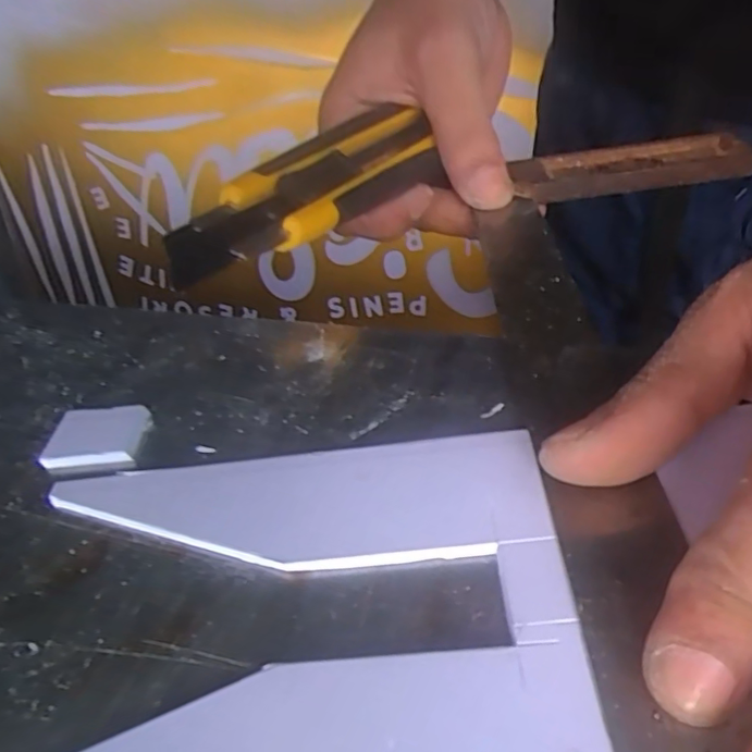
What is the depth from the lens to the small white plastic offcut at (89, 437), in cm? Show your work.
Opposite edges: (47, 441), (148, 431)
Actual size across the view ≈ 2.8 cm
Apparent size = sqrt((148 - 47)^2 + (441 - 431)^2) = 101 px
Focal length ≈ 610 px
Depth = focal length * actual size / apparent size = 610 * 2.8 / 101 = 16.9 cm
